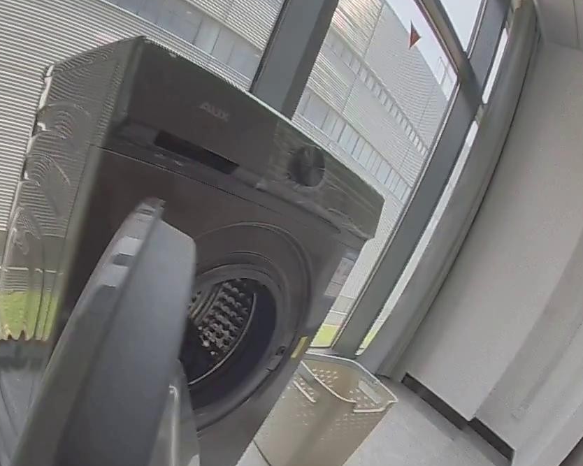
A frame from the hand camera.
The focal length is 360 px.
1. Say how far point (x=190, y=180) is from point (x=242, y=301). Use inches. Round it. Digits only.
13
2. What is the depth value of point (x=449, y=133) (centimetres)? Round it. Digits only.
233
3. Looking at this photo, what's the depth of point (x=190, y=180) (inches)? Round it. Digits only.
17
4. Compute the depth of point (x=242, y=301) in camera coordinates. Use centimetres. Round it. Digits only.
69
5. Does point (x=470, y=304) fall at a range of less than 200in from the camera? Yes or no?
Yes.
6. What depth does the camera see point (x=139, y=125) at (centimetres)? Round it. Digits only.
35
